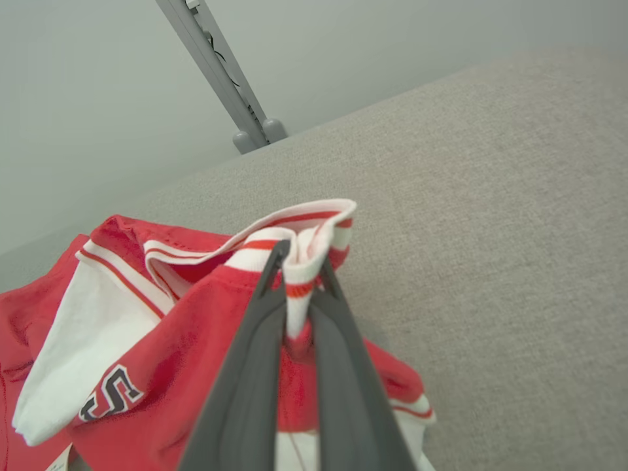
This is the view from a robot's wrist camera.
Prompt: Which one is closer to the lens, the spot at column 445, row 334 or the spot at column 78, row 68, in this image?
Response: It looks like the spot at column 445, row 334 is nearer.

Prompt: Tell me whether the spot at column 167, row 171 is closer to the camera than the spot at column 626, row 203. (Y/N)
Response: N.

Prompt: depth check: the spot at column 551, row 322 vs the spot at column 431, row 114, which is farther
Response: The spot at column 431, row 114, I'd say.

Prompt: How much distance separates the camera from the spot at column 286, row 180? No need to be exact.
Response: It's roughly 0.32 metres from the lens.

